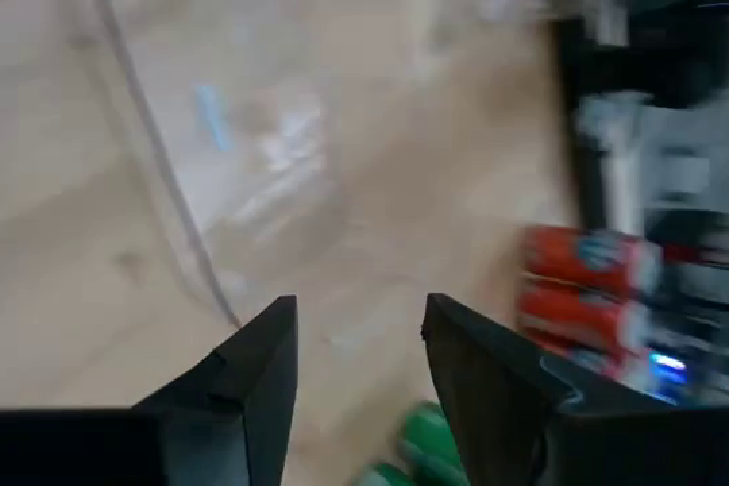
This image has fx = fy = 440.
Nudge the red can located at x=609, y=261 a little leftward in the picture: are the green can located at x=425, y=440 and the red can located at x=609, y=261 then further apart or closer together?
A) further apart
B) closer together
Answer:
B) closer together
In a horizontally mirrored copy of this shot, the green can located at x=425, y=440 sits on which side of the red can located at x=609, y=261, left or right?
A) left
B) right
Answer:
B) right
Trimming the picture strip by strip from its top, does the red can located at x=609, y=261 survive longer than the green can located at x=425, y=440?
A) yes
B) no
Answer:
B) no
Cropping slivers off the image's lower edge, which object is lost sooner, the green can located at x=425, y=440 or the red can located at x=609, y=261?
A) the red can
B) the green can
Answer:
B) the green can
